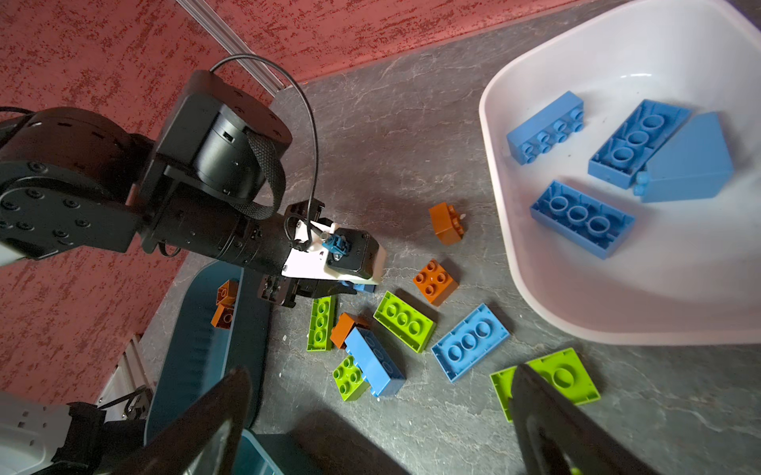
- deeper of the blue brick at pixel (477, 335) and the orange brick at pixel (347, 320): the orange brick
- lens-to-orange-brown lego at pixel (434, 282) distance: 27 centimetres
- the long lime brick at pixel (405, 322) z distance from camera: 27 centimetres
